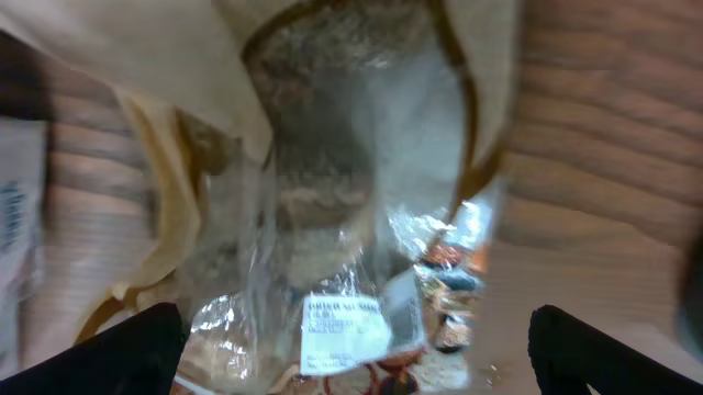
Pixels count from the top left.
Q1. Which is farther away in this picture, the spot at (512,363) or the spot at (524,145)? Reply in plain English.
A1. Measured from the camera, the farther of the spot at (512,363) and the spot at (524,145) is the spot at (512,363).

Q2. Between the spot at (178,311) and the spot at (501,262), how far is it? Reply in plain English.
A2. The distance of the spot at (501,262) from the spot at (178,311) is about 12.3 cm.

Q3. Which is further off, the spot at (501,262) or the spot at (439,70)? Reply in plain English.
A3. Between the spot at (501,262) and the spot at (439,70), the one lying at greater depth is the spot at (501,262).

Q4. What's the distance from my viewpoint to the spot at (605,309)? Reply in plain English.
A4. The photo places the spot at (605,309) at a depth of 16.6 cm.

